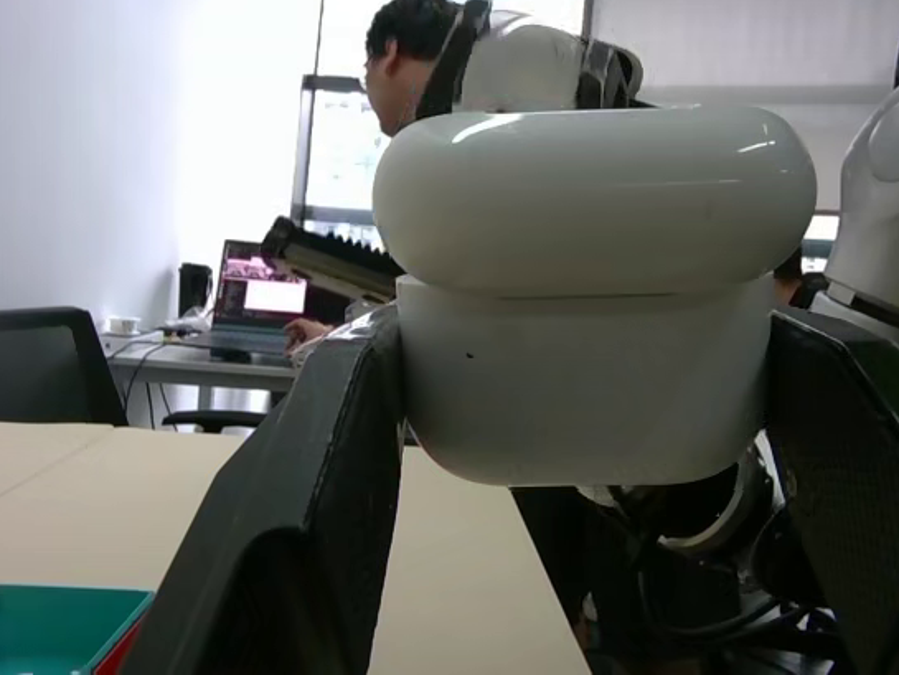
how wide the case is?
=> Close to 5.2cm.
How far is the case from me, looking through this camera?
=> Approximately 8.6cm.
